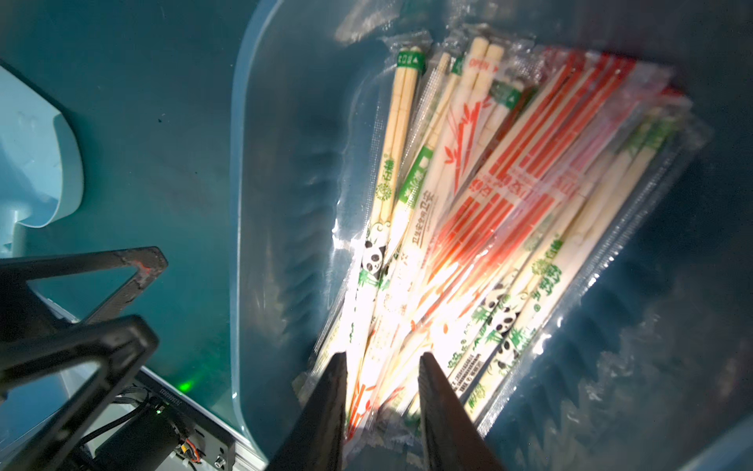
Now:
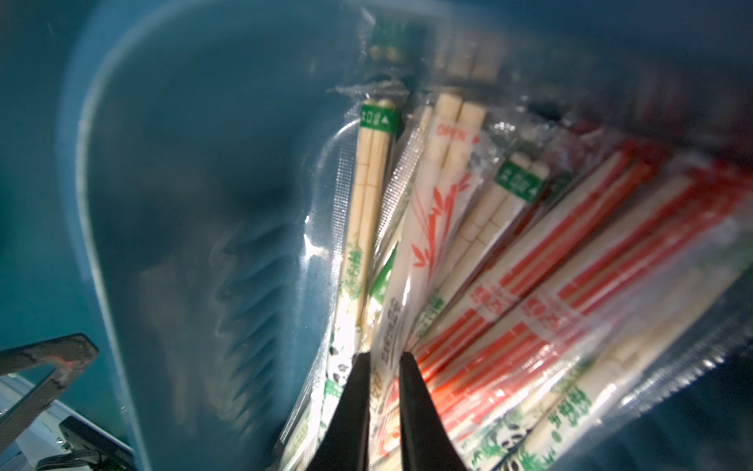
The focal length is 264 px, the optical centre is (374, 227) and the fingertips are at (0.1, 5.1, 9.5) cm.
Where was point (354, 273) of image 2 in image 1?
[387, 178]
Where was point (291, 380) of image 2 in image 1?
[327, 298]
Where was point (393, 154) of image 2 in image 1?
[419, 88]
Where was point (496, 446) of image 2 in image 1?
[491, 330]
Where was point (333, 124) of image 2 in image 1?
[374, 70]
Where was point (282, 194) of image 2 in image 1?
[332, 128]
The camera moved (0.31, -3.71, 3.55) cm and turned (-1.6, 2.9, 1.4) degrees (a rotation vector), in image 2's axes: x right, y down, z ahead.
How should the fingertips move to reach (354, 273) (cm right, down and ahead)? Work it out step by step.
In image 1: (387, 178)
Lens distortion: small, but non-square pixels can throw off triangulation
Estimated depth ≈ 8.7 cm
Right of the camera = (x − centre x) × depth ÷ focal length = (354 − 374) × 8.7 ÷ 264 = -0.7 cm
Down from the camera = (y − centre y) × depth ÷ focal length = (273 − 227) × 8.7 ÷ 264 = 1.5 cm
From the fingertips = (right, down, depth) − fingertips = (-0.7, 1.5, 8.7) − (0.1, 5.1, 9.5) = (-0.8, -3.6, -0.8) cm
Would closing now pinch that exact spot? no
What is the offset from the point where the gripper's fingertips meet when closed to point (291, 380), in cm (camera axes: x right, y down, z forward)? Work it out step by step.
In image 1: (327, 298)
Lens distortion: small
With the camera's turn undone = (327, 298) rotated by (1.6, -2.9, -1.4) degrees = (315, 292)
Disparity in y = 292 − 380 = -88 px
Pixels from centre = 292 − 227 = 65 px
Depth = (focal length × move down − pixels from centre × move ahead) ÷ disparity = (264 × (-3.71) − 65 × 3.55) ÷ (-88) = (-979.44 − 230.75) ÷ (-88) = -1210.19 ÷ (-88) = 13.8 cm
Right of the camera ≈ -4.3 cm
Down from the camera ≈ 7.5 cm
From the fingertips = (right, down, depth) − fingertips = (-4.3, 7.5, 13.8) − (0.1, 5.1, 9.5) = (-4.4, 2.4, 4.3) cm
Would closing now pinch that exact spot? no
